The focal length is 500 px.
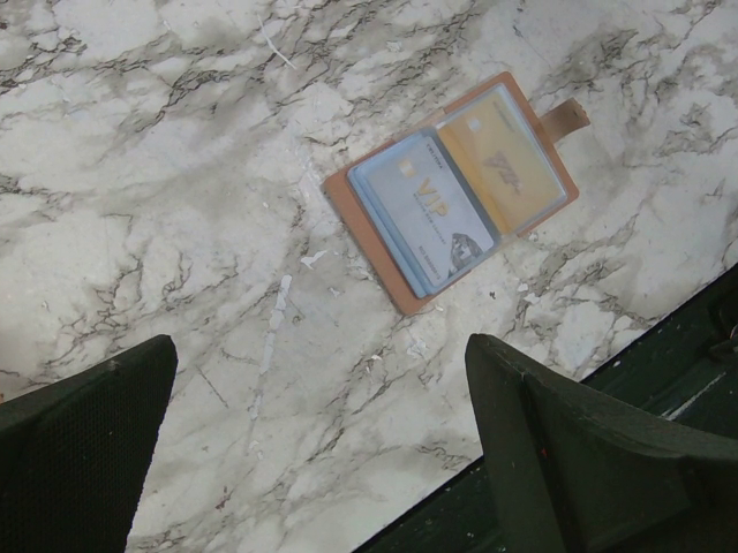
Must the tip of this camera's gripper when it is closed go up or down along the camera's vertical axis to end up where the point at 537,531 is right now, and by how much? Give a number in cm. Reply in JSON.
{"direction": "down", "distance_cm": 3.0}

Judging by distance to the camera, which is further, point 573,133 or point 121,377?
point 573,133

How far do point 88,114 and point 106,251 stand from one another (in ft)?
0.265

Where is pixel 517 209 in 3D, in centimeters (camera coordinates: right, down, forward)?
(10.2, -4.6, 35.0)

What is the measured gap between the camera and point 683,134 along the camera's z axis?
416 millimetres

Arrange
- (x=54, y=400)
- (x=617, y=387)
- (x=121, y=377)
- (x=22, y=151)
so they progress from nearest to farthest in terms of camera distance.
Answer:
(x=54, y=400) < (x=121, y=377) < (x=22, y=151) < (x=617, y=387)

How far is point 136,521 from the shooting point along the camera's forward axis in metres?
0.278

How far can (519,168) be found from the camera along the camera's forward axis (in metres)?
0.351

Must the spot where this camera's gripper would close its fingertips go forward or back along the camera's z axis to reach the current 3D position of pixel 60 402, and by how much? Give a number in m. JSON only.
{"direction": "back", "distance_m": 0.061}

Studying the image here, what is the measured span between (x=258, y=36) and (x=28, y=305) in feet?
0.699

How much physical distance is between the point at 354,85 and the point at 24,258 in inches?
8.91

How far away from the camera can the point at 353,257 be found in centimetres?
32.6

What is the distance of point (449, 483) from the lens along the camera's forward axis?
1.121 ft

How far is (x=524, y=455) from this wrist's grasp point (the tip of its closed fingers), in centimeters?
6.6

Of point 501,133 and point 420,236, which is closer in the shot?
point 420,236

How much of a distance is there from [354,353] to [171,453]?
126 mm

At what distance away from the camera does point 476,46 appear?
1.191 feet

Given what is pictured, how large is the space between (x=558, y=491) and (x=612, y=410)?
0.057ft

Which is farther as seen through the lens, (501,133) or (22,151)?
(501,133)

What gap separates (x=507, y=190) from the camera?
0.349 metres

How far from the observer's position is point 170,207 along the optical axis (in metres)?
0.294

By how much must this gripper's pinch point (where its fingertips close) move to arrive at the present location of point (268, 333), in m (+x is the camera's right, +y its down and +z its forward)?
(-0.048, 0.015, 0.159)

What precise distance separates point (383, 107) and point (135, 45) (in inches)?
6.23

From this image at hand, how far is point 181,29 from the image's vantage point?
11.87 inches

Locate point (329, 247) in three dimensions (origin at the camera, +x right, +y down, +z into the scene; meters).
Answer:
(-0.026, -0.019, 0.322)

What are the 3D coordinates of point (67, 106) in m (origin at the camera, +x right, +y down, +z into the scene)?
(-0.174, -0.098, 0.279)

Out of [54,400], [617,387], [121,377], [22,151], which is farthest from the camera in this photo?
[617,387]
